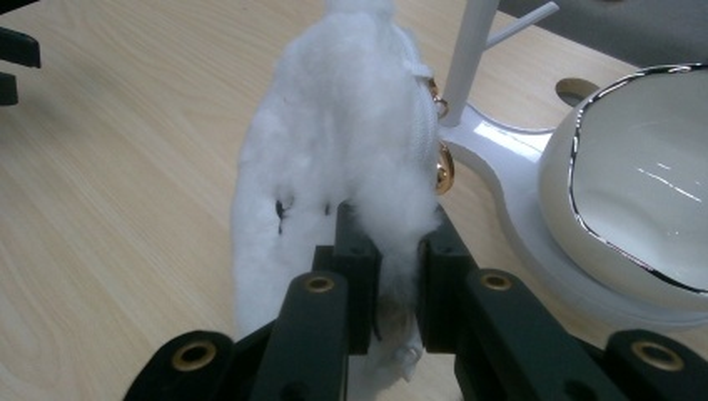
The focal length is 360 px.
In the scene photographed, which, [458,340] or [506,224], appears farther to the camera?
[506,224]

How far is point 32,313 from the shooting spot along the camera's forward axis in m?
0.226

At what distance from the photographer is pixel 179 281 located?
239mm

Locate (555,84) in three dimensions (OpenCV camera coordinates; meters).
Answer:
(0.203, -0.117, 0.362)

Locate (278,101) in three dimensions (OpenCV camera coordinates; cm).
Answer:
(-3.1, -4.1, 15.0)

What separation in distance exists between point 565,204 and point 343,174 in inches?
6.07

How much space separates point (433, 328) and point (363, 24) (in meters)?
0.085

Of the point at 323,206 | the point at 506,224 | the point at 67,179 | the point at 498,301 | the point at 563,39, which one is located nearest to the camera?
the point at 498,301

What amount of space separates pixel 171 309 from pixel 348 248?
0.196 metres

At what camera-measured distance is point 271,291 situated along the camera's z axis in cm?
13.6

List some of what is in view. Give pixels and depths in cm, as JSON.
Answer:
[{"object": "fluffy white pouch", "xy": [334, 167], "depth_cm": 11.3}, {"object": "white stand", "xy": [508, 176], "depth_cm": 27.6}]

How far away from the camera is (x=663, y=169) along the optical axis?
0.775 ft

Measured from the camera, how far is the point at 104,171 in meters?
0.289

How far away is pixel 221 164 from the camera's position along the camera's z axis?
0.295 m

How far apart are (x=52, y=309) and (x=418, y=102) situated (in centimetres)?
26.3

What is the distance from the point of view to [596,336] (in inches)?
8.81

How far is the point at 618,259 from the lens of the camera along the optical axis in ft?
0.588

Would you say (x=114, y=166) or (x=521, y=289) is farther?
(x=114, y=166)
